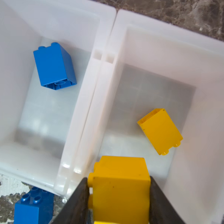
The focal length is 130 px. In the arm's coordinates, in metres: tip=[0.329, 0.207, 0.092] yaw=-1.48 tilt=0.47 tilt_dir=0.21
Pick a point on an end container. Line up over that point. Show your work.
End container: pixel (190, 40)
Where the gripper would land: (115, 183)
Offset right in the image ≈ 0.055 m
Offset up in the image ≈ 0.099 m
Image right, in the arm's axes = (cos(yaw), sin(yaw)) = (cos(-1.48), sin(-1.48)) = (0.091, -0.996)
Image up, in the arm's axes = (-sin(yaw), cos(yaw)) = (0.996, 0.091)
Move = offset right * image right + offset up * image up = 0.055 * (0.091, -0.996) + 0.099 * (0.996, 0.091) = (0.104, -0.046) m
Goal = tip + move = (0.329, 0.207) + (0.104, -0.046) = (0.433, 0.161) m
Distance to move = sqrt(0.104^2 + (-0.046)^2) = 0.114 m
Lined up to begin with (within 0.02 m)? 0.114 >= 0.02, so no
